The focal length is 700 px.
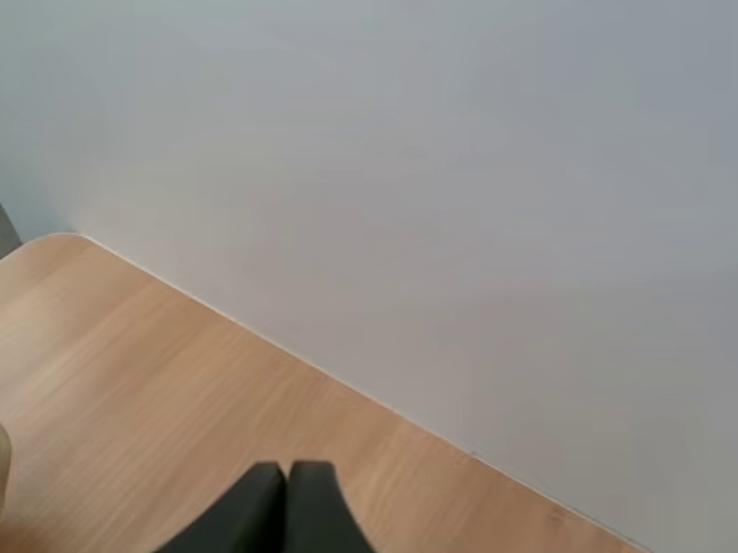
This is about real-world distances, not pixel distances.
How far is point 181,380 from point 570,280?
1.141 ft

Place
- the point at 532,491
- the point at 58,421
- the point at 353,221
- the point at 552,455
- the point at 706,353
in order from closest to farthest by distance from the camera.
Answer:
1. the point at 706,353
2. the point at 353,221
3. the point at 552,455
4. the point at 532,491
5. the point at 58,421

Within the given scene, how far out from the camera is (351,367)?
0.55 meters

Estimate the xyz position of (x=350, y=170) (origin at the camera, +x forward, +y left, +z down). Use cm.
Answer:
(40.7, 1.1, -6.1)

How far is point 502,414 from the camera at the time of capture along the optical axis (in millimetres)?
472

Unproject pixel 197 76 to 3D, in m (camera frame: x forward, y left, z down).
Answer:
(0.432, 0.106, -0.124)

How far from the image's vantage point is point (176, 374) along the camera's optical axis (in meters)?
0.58

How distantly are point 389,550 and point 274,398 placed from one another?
0.16 meters

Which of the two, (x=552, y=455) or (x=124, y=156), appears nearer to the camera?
(x=552, y=455)

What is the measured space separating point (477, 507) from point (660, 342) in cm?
20.9

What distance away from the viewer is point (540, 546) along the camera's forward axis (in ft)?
1.56

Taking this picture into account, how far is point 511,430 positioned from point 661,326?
16.3cm

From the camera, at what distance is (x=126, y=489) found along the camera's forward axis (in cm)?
50.5

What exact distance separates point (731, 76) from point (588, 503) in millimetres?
324

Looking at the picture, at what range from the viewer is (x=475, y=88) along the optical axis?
1.059 ft

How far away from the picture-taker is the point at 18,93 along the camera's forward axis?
588mm

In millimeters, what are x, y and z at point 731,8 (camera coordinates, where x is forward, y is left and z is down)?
(242, -126, -93)

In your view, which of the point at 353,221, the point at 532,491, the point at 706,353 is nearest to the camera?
the point at 706,353

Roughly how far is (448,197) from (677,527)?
0.26 meters

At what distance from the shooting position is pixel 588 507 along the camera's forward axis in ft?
1.58

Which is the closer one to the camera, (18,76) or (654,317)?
(654,317)

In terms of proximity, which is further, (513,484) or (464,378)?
(513,484)

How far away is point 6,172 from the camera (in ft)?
2.35
